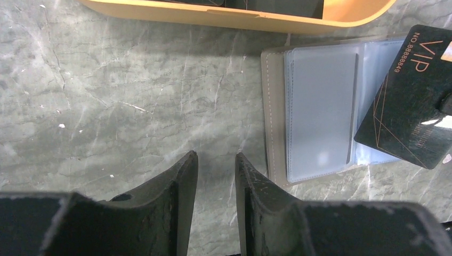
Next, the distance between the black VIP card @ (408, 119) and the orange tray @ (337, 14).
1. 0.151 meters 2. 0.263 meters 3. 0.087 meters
3
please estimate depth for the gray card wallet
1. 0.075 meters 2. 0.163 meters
2
